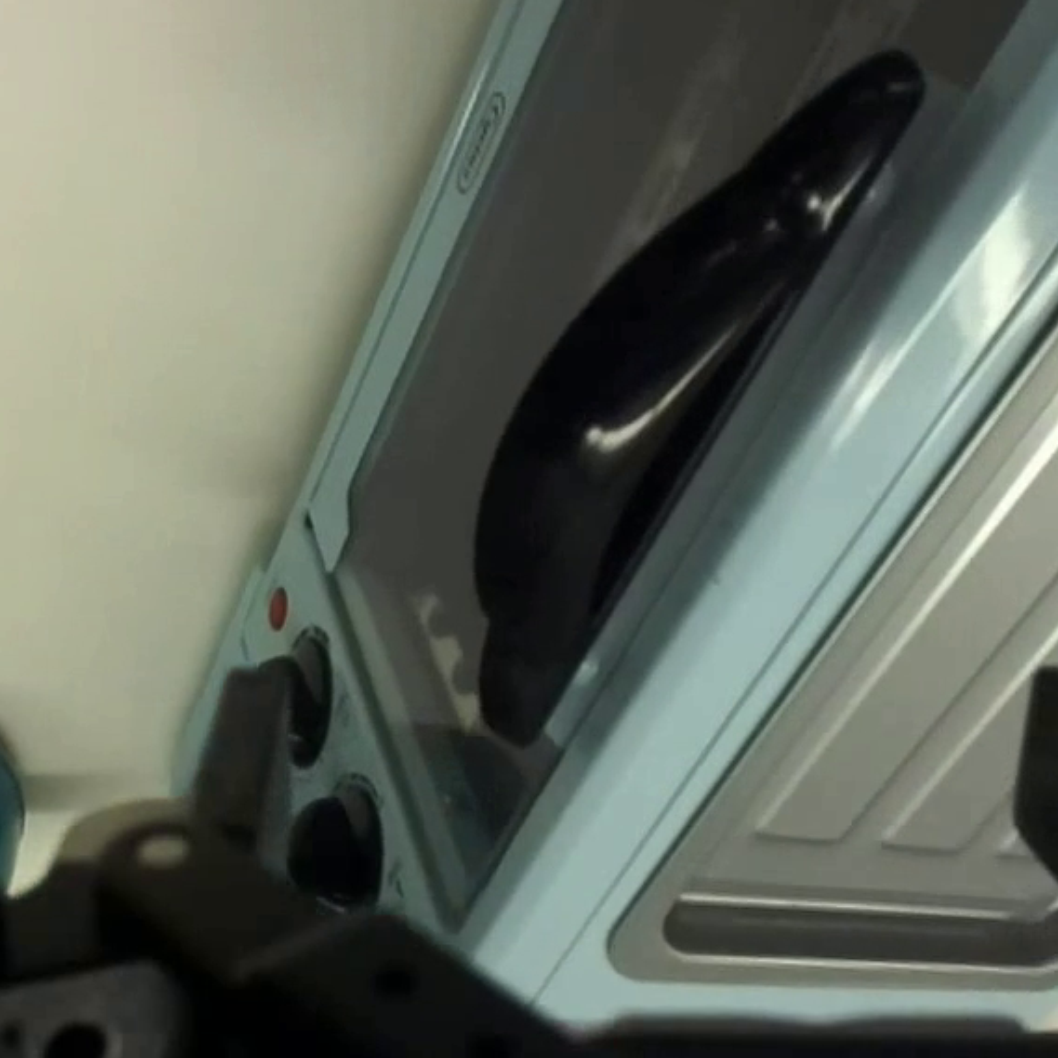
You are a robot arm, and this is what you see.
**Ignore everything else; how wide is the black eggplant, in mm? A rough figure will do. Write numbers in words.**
Twenty-nine millimetres.

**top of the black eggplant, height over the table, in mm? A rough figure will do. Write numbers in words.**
One hundred eighty-six millimetres.

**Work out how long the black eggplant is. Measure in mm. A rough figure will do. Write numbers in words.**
One hundred eight millimetres.

